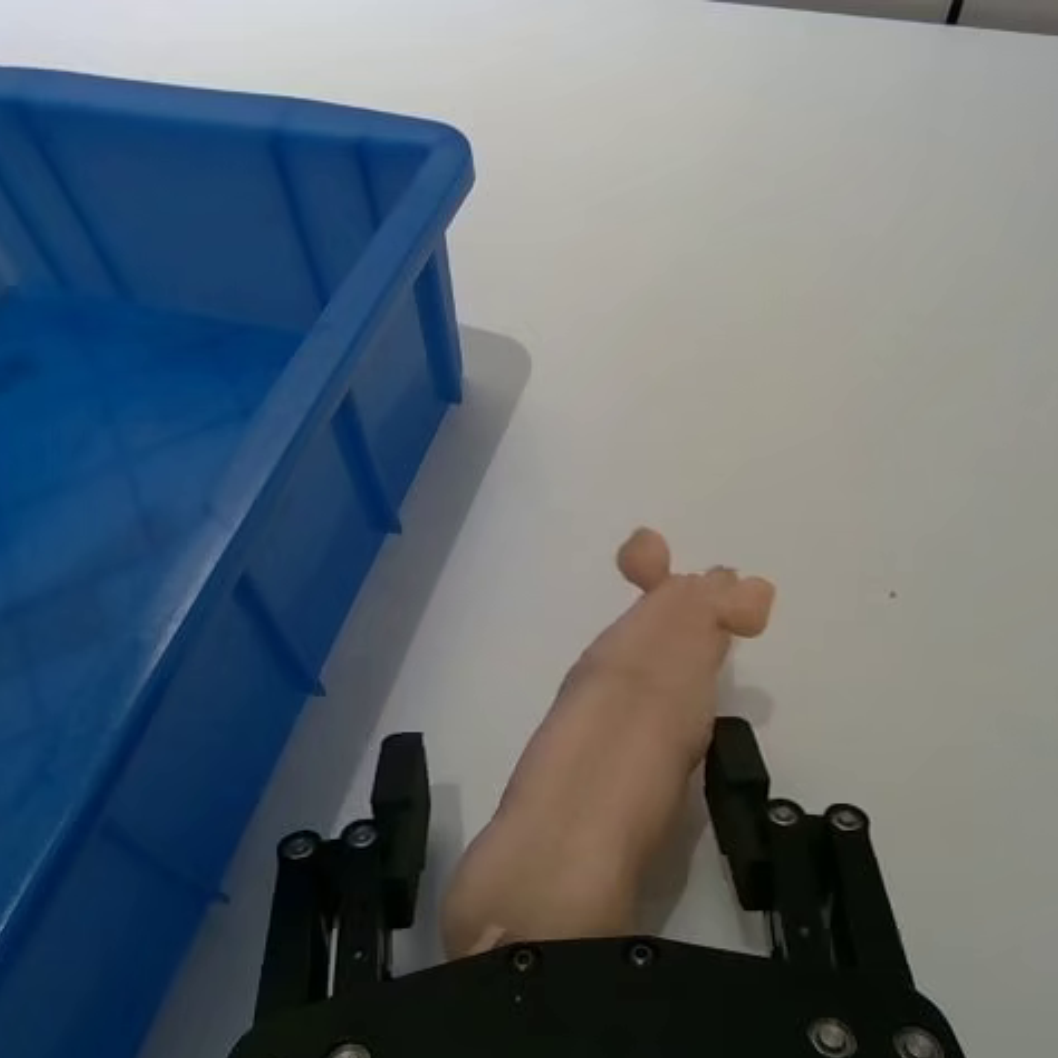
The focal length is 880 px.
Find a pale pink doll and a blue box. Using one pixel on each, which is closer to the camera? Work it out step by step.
Pale pink doll: pixel (623, 724), depth ≈ 15.1 cm
Blue box: pixel (168, 106), depth ≈ 22.3 cm
Comparison: 15.1 < 22.3
Closer: pale pink doll
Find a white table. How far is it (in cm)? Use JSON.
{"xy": [992, 335], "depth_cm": 27.1}
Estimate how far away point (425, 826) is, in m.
0.156
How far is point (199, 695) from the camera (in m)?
0.155
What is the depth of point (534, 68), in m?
0.370
